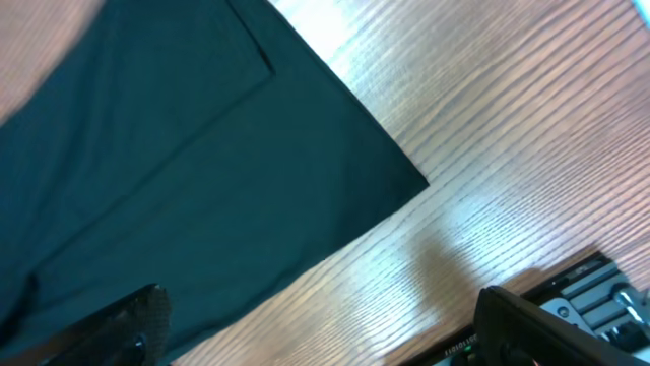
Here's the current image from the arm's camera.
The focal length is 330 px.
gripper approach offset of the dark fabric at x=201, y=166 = 9 in
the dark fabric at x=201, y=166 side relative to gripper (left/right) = Left
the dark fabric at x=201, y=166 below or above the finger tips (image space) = Above
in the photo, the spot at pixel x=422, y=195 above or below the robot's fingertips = Above
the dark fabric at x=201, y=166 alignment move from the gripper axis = Left: 5 in, down: 2 in
